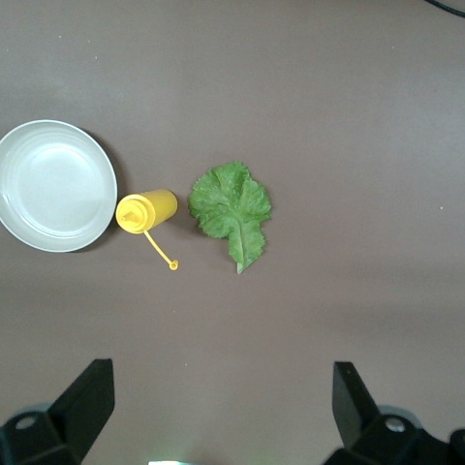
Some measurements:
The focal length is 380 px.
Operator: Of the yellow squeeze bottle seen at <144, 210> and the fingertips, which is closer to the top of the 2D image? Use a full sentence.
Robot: The yellow squeeze bottle seen at <144, 210> is closer to the top edge than the fingertips.
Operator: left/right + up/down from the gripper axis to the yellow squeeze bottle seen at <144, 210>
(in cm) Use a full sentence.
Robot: To center the yellow squeeze bottle seen at <144, 210> on the tool axis, the gripper moves 11.1 cm to the left and 5.5 cm up.
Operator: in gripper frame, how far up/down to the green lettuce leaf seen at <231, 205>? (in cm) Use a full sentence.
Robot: The TCP, moving up or down in the end effector's frame to center on the green lettuce leaf seen at <231, 205>, needs to go 5.5 cm up.
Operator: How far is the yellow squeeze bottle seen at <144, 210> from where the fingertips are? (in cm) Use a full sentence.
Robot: From the end effector fingertips to the yellow squeeze bottle seen at <144, 210> it is 30.8 cm.
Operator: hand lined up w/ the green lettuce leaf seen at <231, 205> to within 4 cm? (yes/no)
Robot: No.
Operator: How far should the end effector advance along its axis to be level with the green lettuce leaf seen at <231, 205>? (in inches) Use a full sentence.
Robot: The gripper's remaining advance to be level with the green lettuce leaf seen at <231, 205> is 16.3 in.
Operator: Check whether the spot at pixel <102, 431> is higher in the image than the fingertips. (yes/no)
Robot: No.
